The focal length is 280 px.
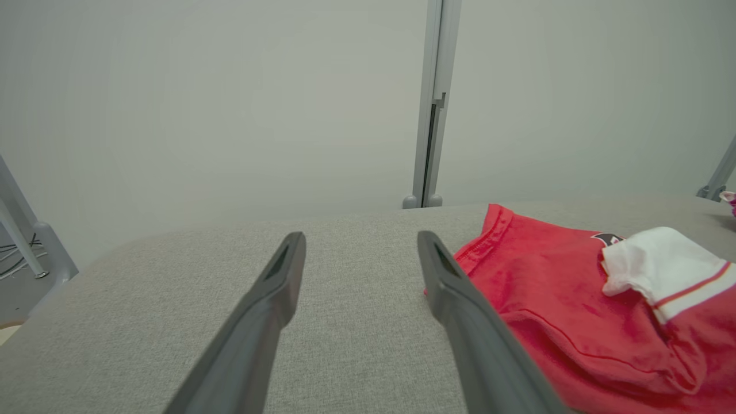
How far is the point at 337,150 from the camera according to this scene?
69.5 cm

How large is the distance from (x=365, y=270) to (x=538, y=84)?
26.74 inches

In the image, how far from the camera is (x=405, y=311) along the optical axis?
0.827 ft

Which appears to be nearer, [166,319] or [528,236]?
[166,319]

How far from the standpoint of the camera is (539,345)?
189mm

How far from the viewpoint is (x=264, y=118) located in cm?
63.5

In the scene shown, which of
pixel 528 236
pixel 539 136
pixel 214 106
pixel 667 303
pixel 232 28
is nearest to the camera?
pixel 667 303

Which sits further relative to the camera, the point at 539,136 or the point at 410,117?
the point at 539,136

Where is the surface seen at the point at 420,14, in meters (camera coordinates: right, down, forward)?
(0.105, -0.433, 0.576)

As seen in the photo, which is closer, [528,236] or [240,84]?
[528,236]

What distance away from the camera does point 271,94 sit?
61.3 centimetres

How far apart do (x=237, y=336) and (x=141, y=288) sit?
0.316m

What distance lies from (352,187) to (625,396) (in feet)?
2.134

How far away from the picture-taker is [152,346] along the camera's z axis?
0.747 ft

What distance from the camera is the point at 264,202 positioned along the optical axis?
2.411 feet

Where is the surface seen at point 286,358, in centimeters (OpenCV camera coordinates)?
(-6.3, 10.5, 21.4)

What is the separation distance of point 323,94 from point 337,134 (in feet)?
0.309

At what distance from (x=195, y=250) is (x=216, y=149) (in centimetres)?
38.4

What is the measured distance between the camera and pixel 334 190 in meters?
0.748

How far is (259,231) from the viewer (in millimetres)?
397

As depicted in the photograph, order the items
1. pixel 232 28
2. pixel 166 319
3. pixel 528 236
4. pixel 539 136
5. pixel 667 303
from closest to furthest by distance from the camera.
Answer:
pixel 667 303 < pixel 166 319 < pixel 528 236 < pixel 232 28 < pixel 539 136

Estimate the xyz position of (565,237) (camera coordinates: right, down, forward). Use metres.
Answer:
(0.208, 0.017, 0.295)

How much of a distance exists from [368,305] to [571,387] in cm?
15.7
